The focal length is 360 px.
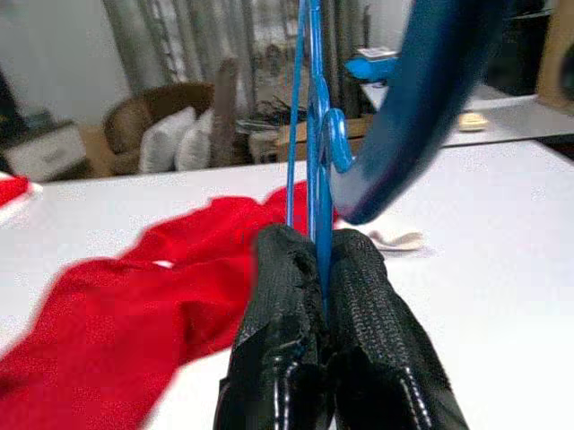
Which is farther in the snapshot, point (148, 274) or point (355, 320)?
point (148, 274)

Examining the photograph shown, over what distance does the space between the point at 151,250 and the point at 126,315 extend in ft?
0.45

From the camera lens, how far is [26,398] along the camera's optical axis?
231mm

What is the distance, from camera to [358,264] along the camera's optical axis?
74mm

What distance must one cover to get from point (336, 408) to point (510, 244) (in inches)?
15.71

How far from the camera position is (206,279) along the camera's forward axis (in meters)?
0.30

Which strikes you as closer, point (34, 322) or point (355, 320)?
point (355, 320)

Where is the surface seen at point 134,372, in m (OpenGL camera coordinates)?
(-0.099, -0.103, -0.231)

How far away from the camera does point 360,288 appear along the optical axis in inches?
2.66

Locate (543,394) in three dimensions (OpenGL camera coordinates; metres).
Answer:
(0.171, -0.122, -0.240)

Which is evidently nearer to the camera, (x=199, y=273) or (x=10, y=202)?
(x=199, y=273)

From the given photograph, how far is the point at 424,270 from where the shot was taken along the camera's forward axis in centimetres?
36.6

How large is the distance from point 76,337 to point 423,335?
0.28 metres

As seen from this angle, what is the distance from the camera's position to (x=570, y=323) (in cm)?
28.7

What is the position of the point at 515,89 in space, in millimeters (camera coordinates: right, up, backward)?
(575, 309, -907)

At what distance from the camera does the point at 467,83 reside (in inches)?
2.05

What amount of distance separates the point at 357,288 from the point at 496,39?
4.6cm

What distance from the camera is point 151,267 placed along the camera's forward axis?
0.33 metres

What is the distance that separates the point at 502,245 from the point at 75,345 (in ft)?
1.34

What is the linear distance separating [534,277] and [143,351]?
34.5 centimetres

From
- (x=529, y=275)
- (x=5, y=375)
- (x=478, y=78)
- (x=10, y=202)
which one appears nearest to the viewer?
(x=478, y=78)

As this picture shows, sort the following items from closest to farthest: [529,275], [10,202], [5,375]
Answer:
[5,375]
[529,275]
[10,202]

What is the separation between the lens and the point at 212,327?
26.0 cm
